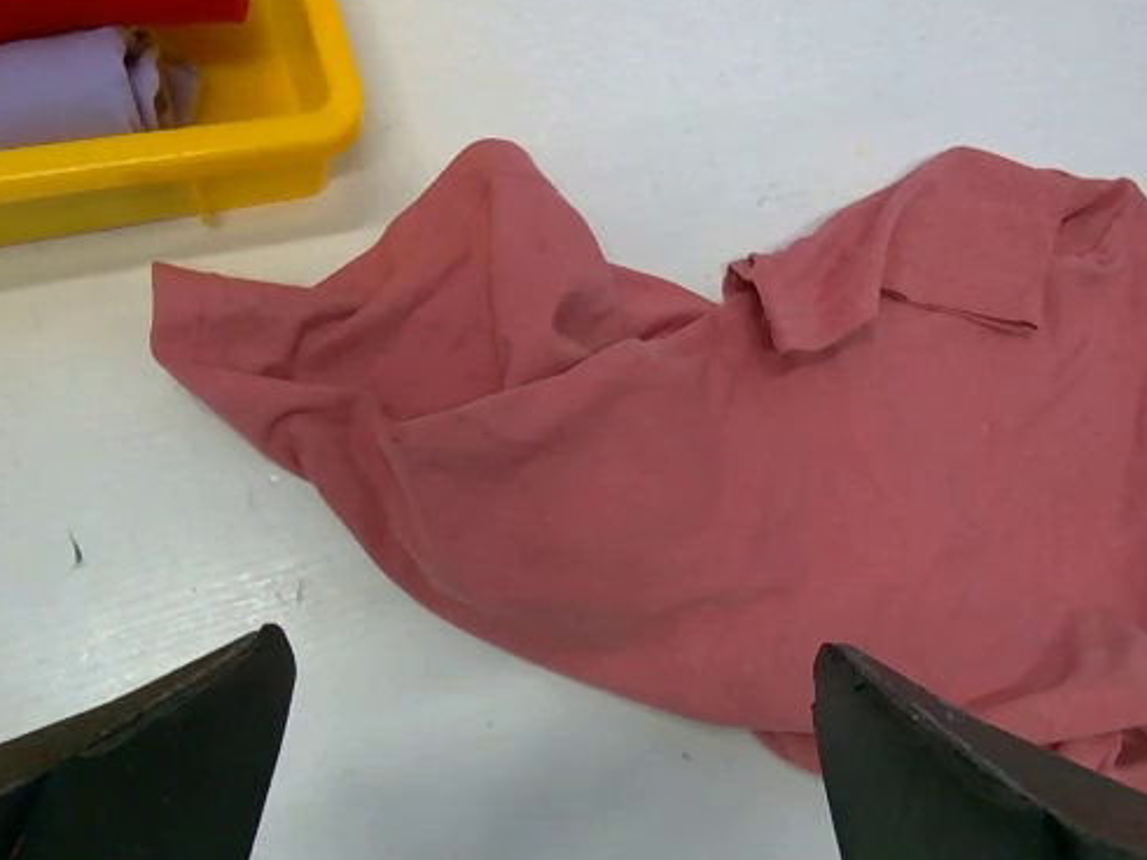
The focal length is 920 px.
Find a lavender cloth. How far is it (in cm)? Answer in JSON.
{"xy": [92, 82], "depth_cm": 29.0}
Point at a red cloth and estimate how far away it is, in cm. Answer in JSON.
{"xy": [954, 440], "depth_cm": 41.5}
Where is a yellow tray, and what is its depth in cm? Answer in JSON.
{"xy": [279, 87], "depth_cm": 36.6}
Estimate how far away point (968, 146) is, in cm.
45.0
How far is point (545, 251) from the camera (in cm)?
34.5
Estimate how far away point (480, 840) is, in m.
0.345
